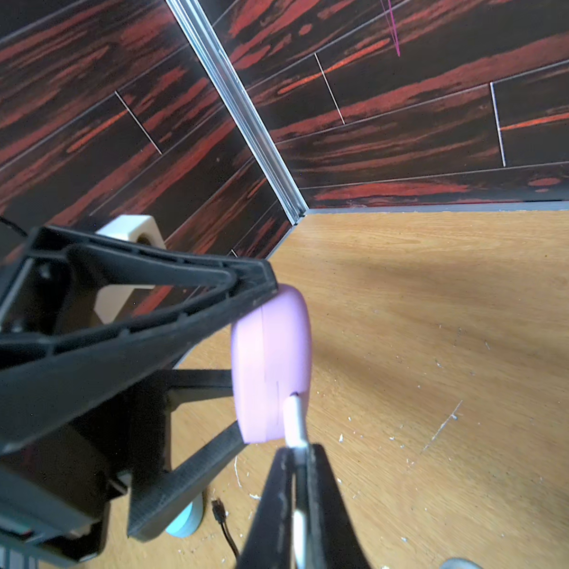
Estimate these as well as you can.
**Robot, is the lilac headset case at x=271, y=336 under 0.02 m from your finger tips?
1: Yes 2: No**
2

